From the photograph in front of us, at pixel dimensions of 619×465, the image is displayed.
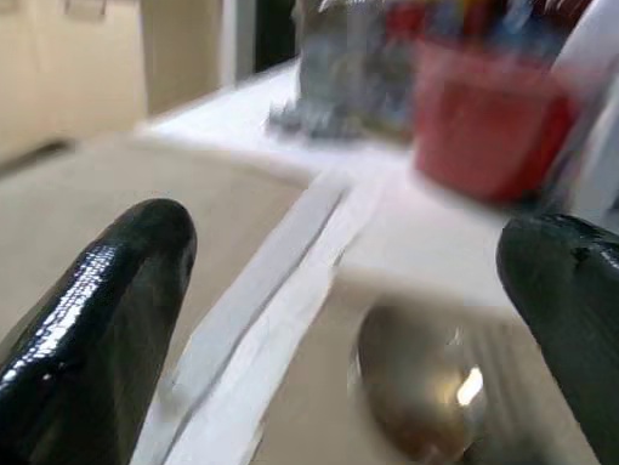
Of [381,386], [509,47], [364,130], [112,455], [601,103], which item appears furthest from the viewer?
[364,130]

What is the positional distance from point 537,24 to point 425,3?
3.39 inches

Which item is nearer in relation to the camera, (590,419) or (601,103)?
(590,419)

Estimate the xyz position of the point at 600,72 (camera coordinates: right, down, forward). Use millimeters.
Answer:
(146, -80, 241)

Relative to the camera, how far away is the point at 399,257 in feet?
0.817

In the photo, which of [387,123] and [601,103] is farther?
[387,123]

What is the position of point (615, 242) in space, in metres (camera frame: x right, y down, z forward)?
(0.048, 0.001, 0.077)

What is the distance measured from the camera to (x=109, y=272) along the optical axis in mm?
69

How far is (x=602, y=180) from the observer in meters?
0.250

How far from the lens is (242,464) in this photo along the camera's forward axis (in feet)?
0.475

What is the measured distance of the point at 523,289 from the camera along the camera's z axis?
9.6 centimetres

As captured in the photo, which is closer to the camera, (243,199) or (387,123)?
(243,199)

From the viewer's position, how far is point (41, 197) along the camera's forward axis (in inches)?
10.68

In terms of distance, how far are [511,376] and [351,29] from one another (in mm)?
303

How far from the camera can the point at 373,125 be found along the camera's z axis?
41.1 centimetres

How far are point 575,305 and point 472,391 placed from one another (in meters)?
0.105

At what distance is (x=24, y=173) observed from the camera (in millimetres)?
298

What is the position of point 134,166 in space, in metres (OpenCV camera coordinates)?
(-0.115, -0.043, 0.317)

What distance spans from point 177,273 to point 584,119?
248 mm

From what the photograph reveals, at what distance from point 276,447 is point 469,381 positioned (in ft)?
0.240

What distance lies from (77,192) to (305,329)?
0.169 m

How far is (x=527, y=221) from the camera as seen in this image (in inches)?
3.80

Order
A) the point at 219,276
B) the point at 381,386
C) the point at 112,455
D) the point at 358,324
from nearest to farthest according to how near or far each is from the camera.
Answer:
the point at 112,455, the point at 381,386, the point at 358,324, the point at 219,276
